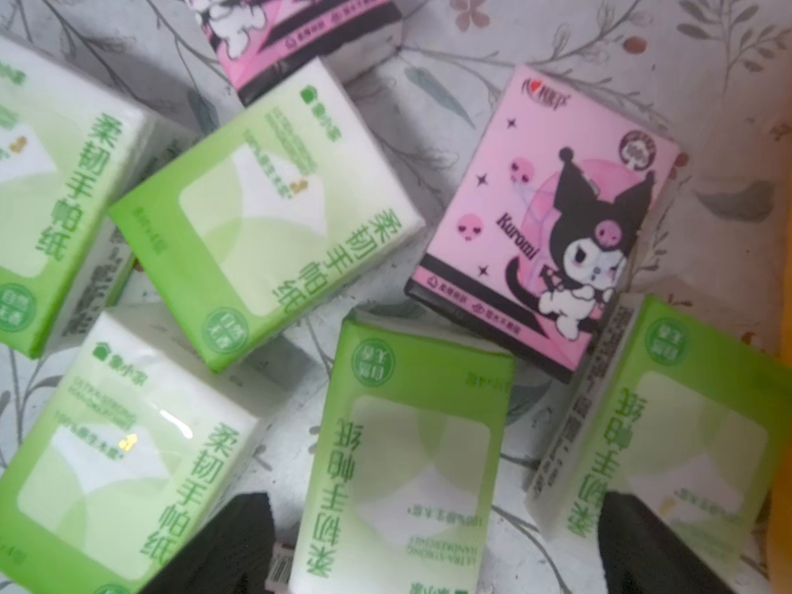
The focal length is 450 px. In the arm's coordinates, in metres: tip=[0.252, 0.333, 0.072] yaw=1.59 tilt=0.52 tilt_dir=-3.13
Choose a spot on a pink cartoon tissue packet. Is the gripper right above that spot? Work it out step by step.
Pink cartoon tissue packet: pixel (526, 261)
Going straight down, the gripper lands at: (435, 471)
Offset right in the picture ~ 0.025 m
Offset up in the picture ~ 0.055 m
Picture right, in the arm's axes = (cos(yaw), sin(yaw)) = (cos(1.59), sin(1.59)) = (-0.019, 1.000)
Picture up, in the arm's axes = (-sin(yaw), cos(yaw)) = (-1.000, -0.019)
Move = offset right * picture right + offset up * picture up = 0.025 * (-0.019, 1.000) + 0.055 * (-1.000, -0.019) = (-0.055, 0.024) m
Target = tip + move = (0.252, 0.333) + (-0.055, 0.024) = (0.197, 0.357) m
Distance to move = sqrt((-0.055)**2 + 0.024**2) = 0.060 m
Lined up (within 0.02 m)? 0.060 >= 0.02, so no
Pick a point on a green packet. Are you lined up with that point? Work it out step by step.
Green packet: pixel (388, 555)
Going straight down, the gripper lands at: (435, 471)
Offset right in the picture ~ -0.012 m
Offset up in the picture ~ -0.021 m
Picture right, in the arm's axes = (cos(yaw), sin(yaw)) = (cos(1.59), sin(1.59)) = (-0.019, 1.000)
Picture up, in the arm's axes = (-sin(yaw), cos(yaw)) = (-1.000, -0.019)
Move = offset right * picture right + offset up * picture up = -0.012 * (-0.019, 1.000) + (-0.021) * (-1.000, -0.019) = (0.021, -0.012) m
Target = tip + move = (0.252, 0.333) + (0.021, -0.012) = (0.273, 0.321) m
Distance to move = sqrt(0.021**2 + (-0.012)**2) = 0.024 m
Lined up (within 0.02 m)? 0.024 >= 0.02, so no
